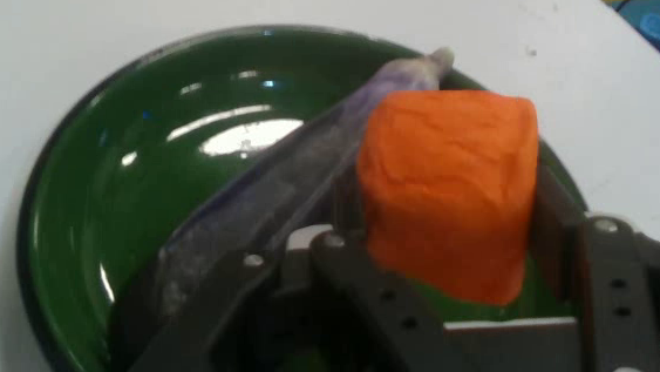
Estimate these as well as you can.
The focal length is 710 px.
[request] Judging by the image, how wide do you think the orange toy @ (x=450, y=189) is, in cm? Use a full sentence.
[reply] The orange toy @ (x=450, y=189) measures 4.1 cm across.
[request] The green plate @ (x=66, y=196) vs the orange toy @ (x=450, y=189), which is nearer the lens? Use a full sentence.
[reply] Checking the green plate @ (x=66, y=196) against the orange toy @ (x=450, y=189), the one with less depth is the orange toy.
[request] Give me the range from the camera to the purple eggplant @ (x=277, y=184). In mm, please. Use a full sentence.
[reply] In this image, the depth of the purple eggplant @ (x=277, y=184) is roughly 270 mm.
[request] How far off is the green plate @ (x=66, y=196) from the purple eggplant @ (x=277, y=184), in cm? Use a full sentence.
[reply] Taking depth into account, the purple eggplant @ (x=277, y=184) and the green plate @ (x=66, y=196) are 8.2 cm apart.
